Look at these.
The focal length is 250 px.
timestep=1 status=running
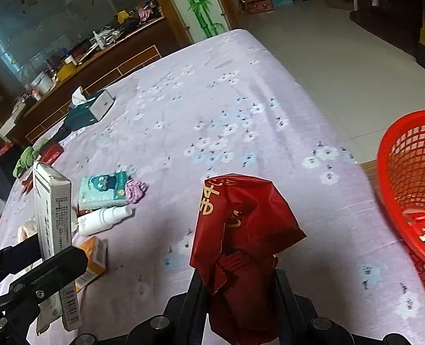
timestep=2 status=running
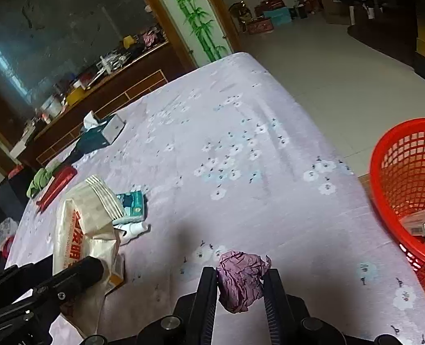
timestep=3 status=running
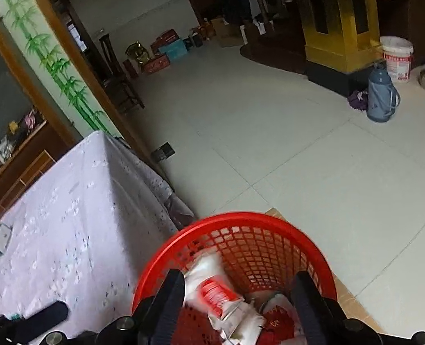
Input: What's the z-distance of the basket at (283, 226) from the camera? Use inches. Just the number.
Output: 9.3
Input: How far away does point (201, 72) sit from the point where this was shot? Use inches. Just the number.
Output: 117.7
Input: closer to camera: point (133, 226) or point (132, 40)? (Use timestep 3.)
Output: point (133, 226)
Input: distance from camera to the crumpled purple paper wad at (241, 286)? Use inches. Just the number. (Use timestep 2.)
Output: 4.5
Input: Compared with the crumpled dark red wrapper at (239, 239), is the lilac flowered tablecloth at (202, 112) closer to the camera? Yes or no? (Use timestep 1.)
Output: no
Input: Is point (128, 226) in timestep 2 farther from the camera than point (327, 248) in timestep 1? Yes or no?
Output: yes
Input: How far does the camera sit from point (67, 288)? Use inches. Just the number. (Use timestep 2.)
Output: 5.0
